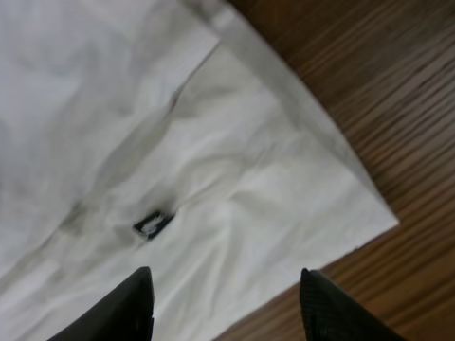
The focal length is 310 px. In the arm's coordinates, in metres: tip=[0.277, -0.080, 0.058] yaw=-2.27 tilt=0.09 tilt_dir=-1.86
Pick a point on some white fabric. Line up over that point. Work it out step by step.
White fabric: pixel (116, 115)
Where the gripper would land: (224, 187)
Error right in the picture: about -0.049 m
Error up in the picture: about 0.038 m
Picture right, in the arm's axes = (cos(yaw), sin(yaw)) = (cos(-2.27), sin(-2.27)) = (-0.644, -0.765)
Picture up, in the arm's axes = (-sin(yaw), cos(yaw)) = (0.765, -0.644)
Move = error right * picture right + error up * picture up = -0.049 * (-0.644, -0.765) + 0.038 * (0.765, -0.644) = (0.061, 0.013) m
Target = tip + move = (0.277, -0.080) + (0.061, 0.013) = (0.338, -0.067) m
Length of the move = sqrt(0.061^2 + 0.013^2) = 0.062 m
Already lined up (within 0.02 m)? 0.062 >= 0.02, so no
